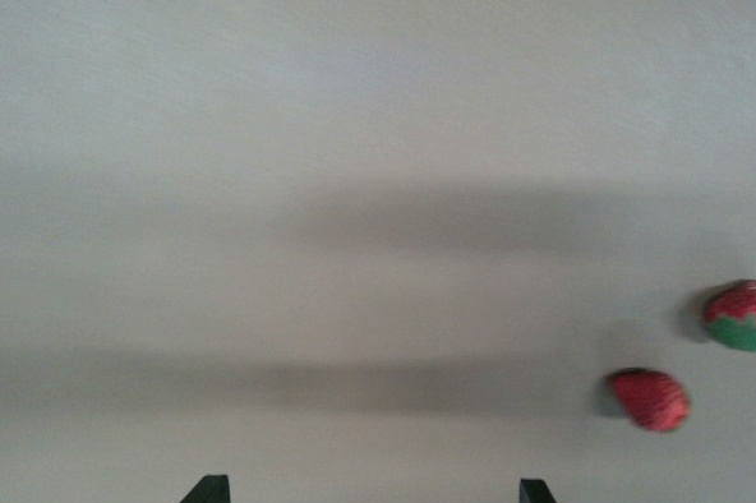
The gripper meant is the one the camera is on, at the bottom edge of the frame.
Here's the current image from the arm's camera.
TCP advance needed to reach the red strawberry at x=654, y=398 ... 9.6 centimeters
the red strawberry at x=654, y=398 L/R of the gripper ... right
